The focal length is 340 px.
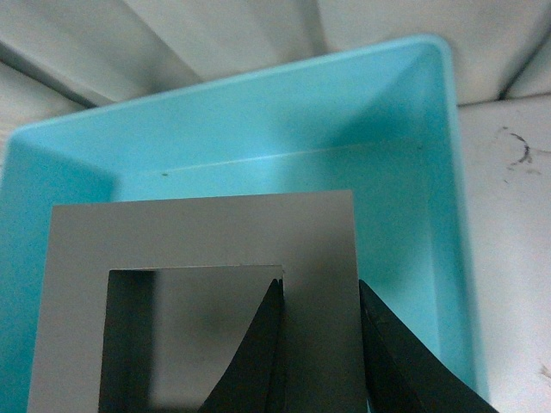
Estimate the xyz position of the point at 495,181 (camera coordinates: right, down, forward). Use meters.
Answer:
(0.153, -0.021, 0.237)

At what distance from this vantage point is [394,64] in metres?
0.181

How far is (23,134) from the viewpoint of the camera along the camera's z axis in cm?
27.8

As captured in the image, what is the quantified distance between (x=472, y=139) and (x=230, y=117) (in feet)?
0.576

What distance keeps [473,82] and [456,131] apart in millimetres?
103

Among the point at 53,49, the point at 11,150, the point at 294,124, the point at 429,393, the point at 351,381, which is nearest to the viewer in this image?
the point at 429,393

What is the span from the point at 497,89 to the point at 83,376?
0.930 ft

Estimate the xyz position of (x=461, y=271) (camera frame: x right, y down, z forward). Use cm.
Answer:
(7.7, 2.5, 14.2)

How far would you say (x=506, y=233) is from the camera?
0.748 feet

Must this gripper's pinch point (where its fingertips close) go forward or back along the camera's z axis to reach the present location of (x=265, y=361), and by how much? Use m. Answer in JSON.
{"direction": "back", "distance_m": 0.032}

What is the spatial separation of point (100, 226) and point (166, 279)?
2.5 centimetres

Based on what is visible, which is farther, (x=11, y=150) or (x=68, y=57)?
(x=11, y=150)

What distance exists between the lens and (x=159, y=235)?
0.095 m

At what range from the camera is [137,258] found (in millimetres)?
94

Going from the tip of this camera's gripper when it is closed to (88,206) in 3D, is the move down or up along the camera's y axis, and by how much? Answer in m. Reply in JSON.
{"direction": "up", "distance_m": 0.024}

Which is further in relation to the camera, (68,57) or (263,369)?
(68,57)

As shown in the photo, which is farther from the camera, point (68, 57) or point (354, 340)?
point (68, 57)

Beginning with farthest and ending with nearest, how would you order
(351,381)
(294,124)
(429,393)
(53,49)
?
(294,124) > (53,49) > (351,381) > (429,393)

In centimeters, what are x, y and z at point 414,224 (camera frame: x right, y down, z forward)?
(10.0, 1.0, 24.6)

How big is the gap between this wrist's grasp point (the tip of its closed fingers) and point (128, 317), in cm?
5.2

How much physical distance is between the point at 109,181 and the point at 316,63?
0.259 metres

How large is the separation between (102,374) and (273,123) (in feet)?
0.634

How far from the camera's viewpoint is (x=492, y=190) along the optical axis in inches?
9.30

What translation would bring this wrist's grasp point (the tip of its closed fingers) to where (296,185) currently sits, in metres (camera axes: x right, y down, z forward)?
(0.009, -0.043, 0.185)

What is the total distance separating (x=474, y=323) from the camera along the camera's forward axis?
0.133m

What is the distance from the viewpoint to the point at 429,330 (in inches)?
9.02

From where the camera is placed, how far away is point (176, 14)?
6.31 inches
